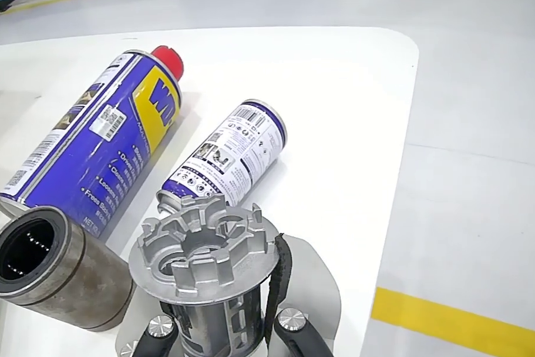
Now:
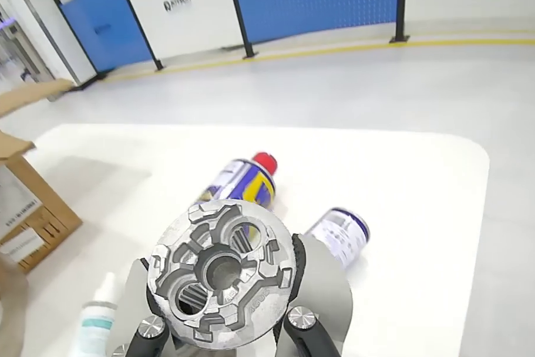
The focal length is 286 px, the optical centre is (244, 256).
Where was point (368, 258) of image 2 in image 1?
[287, 164]
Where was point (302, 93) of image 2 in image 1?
[239, 19]
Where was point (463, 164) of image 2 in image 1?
[396, 58]
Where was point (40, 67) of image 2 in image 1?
out of view
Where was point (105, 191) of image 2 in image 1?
out of view
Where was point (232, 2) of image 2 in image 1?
out of view
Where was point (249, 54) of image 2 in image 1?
out of view
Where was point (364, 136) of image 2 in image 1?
[289, 34]
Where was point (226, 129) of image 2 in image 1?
[131, 36]
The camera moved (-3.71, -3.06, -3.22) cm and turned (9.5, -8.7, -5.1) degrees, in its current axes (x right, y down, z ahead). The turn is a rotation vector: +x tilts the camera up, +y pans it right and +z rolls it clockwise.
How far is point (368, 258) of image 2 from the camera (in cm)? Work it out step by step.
Same point in image 1: (287, 164)
Lens distortion: small
With the camera's turn undone = (287, 164) rotated by (-9.5, 8.7, 5.1) degrees = (336, 218)
Shift in y = 218 - 258 = -40 px
Pixels from centre = 218 - 256 = -38 px
Depth = (focal length * move down - pixels from centre * move ahead) / shift = (286 * (-3.06) - (-38) * (-3.22)) / (-40) = (-875.16 - 122.36) / (-40) = -997.52 / (-40) = 24.9 cm
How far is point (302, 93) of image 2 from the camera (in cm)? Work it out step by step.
Same point in image 1: (239, 19)
Lens distortion: too large to triangulate
Depth ~ 198.1 cm
